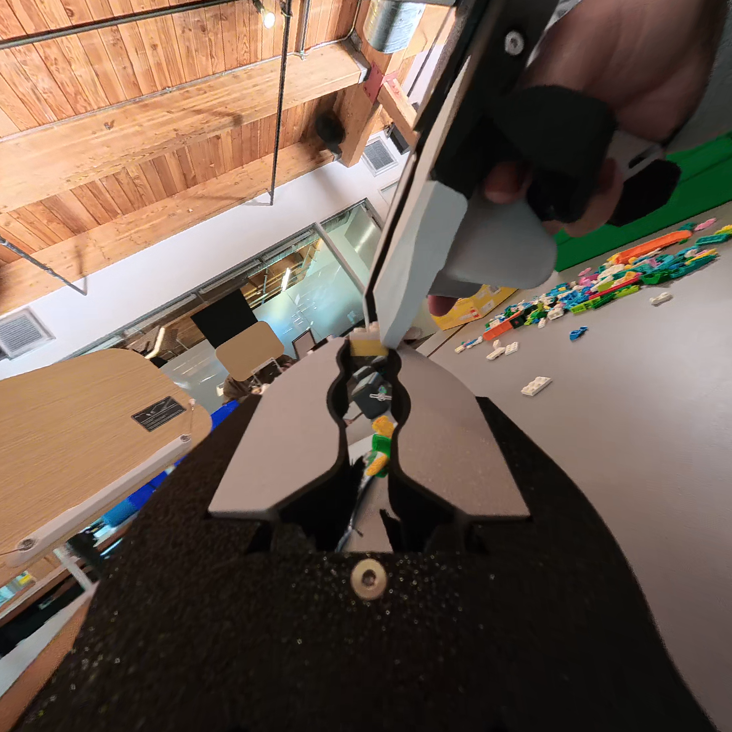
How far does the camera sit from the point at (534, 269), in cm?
approx. 11.2 centimetres

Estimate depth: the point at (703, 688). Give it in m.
approx. 0.091 metres

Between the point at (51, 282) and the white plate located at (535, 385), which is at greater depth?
the point at (51, 282)

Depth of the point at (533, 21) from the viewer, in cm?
approx. 8.1 centimetres

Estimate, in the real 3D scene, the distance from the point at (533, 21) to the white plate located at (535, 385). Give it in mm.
approx. 264 millimetres

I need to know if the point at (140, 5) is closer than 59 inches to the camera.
no

